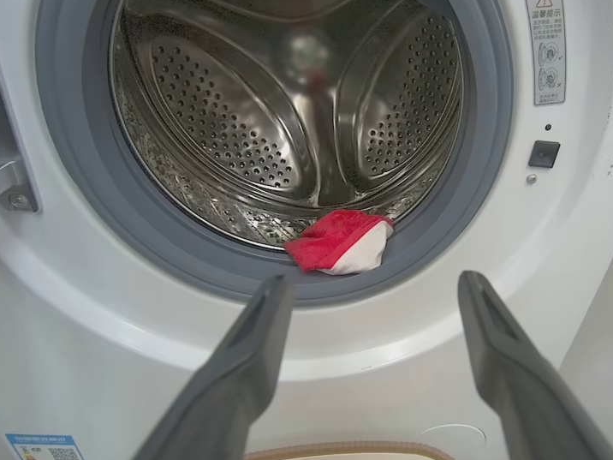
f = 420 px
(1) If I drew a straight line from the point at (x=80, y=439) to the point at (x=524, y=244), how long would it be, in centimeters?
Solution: 49.8 centimeters.
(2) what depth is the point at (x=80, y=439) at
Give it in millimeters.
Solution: 476 millimeters.
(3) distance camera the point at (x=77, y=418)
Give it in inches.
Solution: 18.0 inches.
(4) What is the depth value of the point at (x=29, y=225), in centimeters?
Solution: 36.6 centimeters.
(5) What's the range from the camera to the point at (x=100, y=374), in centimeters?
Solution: 42.3 centimeters.
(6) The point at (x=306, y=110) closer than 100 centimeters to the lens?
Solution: Yes.
